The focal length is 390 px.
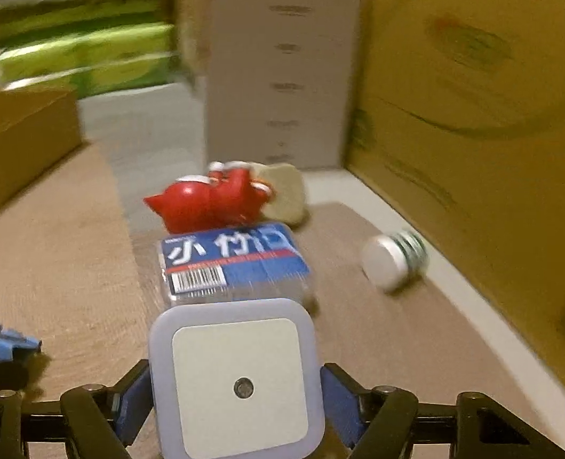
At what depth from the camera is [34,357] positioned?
0.18 meters

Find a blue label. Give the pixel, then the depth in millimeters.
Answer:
(233, 268), 206 millimeters

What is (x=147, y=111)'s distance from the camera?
18.33 inches

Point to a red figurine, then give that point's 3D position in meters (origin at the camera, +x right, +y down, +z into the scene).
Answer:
(209, 199), at (-0.042, -0.018, 0.231)

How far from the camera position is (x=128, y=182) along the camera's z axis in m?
0.33

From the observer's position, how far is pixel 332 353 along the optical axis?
20.5 cm

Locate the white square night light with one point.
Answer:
(236, 388)

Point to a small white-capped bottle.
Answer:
[392,260]

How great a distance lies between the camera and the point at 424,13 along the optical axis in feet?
0.80

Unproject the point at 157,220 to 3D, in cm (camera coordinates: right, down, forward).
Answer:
(-9.2, -0.7, 28.4)

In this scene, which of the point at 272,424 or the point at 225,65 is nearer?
the point at 272,424

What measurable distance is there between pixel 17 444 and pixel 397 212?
314 millimetres

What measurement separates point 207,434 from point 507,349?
0.655 feet

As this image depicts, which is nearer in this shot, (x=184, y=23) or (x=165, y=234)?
(x=165, y=234)

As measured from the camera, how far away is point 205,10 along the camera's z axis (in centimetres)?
25.5

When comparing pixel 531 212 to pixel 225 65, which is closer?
pixel 531 212

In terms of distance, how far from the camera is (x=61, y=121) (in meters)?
0.34

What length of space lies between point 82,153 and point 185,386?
33.9 cm

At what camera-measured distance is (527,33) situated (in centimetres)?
17.7

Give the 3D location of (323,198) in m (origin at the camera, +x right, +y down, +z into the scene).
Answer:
(0.034, -0.026, 0.332)

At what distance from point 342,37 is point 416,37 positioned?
68 mm
